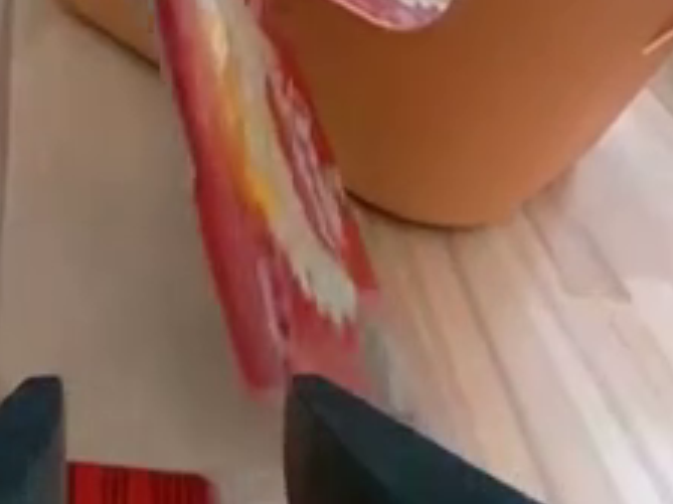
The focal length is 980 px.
What is the depth separation between the spot at pixel column 215, row 342 and the spot at pixel column 668, row 43, the farther of the two in mm?

about 80 mm

What is the depth separation between the spot at pixel column 523, row 122 and the spot at pixel column 550, row 185, the farther of the two in mm?

about 89 mm

Calculate the distance from the spot at pixel column 650, row 34 to the spot at pixel column 550, row 185. (Unit: mm)

about 93 mm

Can you tell how far the spot at pixel column 650, row 34 is from the camera in mm?

about 359 mm

Guess how far the spot at pixel column 173, row 264 is from the lens. (Unit: mm)

about 328 mm

